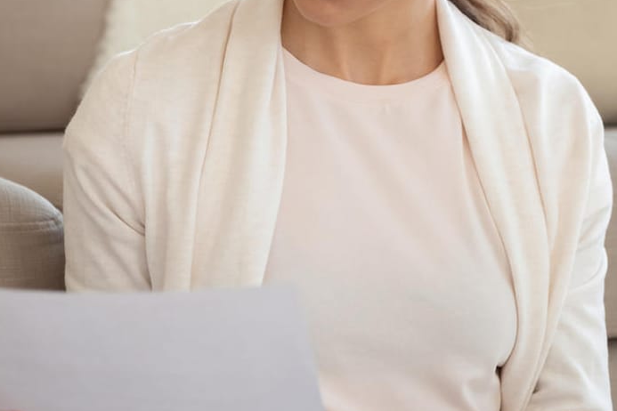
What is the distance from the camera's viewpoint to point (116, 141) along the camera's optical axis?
0.98 meters

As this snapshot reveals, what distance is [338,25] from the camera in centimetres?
100

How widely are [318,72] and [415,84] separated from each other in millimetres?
71

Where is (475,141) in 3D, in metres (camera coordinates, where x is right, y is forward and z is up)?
(0.12, 1.03, 0.05)

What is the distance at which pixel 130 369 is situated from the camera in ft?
2.32

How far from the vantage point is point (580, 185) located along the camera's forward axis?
1038 mm

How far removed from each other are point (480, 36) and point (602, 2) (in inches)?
32.9

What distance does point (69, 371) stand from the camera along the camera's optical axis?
0.72 meters

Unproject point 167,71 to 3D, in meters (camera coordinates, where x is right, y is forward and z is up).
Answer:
(-0.10, 1.01, 0.09)

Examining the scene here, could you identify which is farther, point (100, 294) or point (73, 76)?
point (73, 76)

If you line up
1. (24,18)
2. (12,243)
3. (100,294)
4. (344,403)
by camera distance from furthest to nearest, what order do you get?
(24,18) > (12,243) > (344,403) > (100,294)

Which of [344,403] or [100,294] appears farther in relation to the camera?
[344,403]

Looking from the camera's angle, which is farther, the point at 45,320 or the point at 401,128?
the point at 401,128

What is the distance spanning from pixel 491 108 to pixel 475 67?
1.5 inches

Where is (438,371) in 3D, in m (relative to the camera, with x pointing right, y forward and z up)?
(0.09, 0.99, -0.11)

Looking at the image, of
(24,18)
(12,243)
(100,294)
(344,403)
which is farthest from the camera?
(24,18)

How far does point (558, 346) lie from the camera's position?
103cm

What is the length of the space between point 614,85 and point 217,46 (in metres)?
0.96

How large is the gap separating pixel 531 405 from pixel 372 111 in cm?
23

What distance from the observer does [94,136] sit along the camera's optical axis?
0.97m

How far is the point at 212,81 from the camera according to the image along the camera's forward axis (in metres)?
1.02

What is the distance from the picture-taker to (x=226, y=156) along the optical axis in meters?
0.99

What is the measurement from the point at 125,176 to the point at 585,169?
0.33 m
